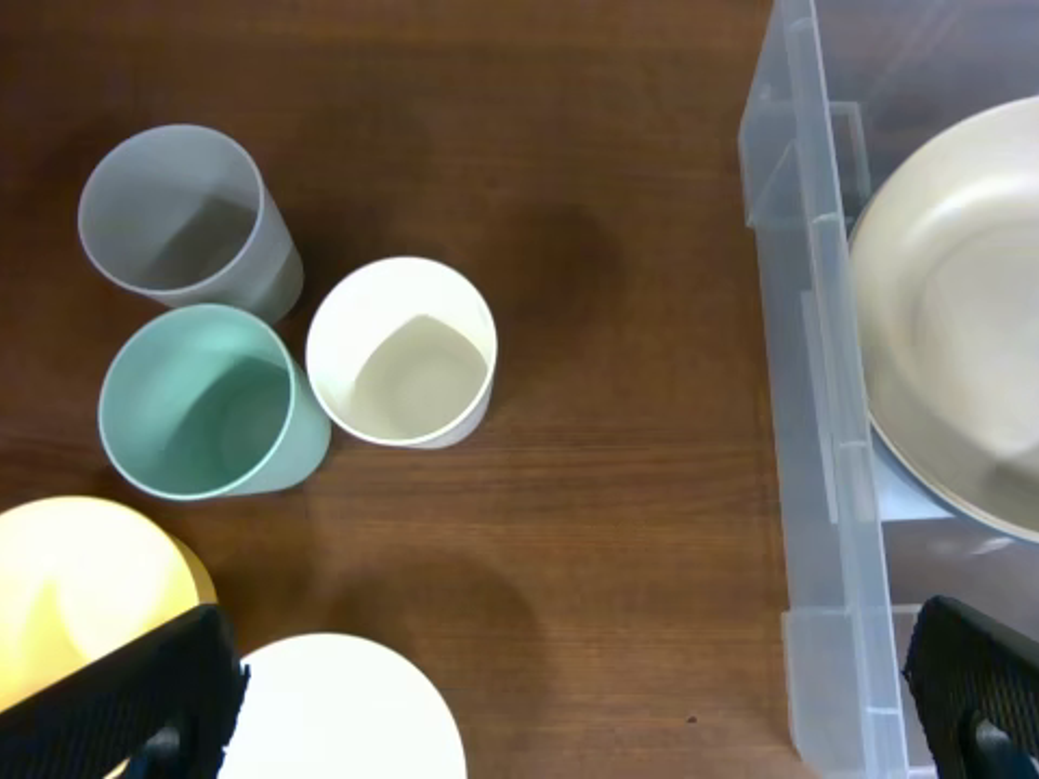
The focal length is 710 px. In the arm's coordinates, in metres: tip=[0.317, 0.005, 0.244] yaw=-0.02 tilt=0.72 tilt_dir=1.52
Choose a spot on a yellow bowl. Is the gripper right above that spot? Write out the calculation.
Yellow bowl: at (68, 576)
Where the gripper would land: (564, 596)
Offset right in the image ≈ -0.235 m
Offset up in the image ≈ 0.005 m
Image right, in the arm's axes = (cos(yaw), sin(yaw)) = (cos(-0.02), sin(-0.02)) = (1.000, -0.020)
Image up, in the arm's axes = (-sin(yaw), cos(yaw)) = (0.020, 1.000)
Move = offset right × image right + offset up × image up = -0.235 × (1.000, -0.020) + 0.005 × (0.020, 1.000) = (-0.235, 0.010) m
Target = tip + move = (0.317, 0.005) + (-0.235, 0.010) = (0.082, 0.015) m
Distance to move = √((-0.235)² + 0.010²) = 0.235 m
Lined up (within 0.02 m)? 0.235 ≥ 0.02, so no
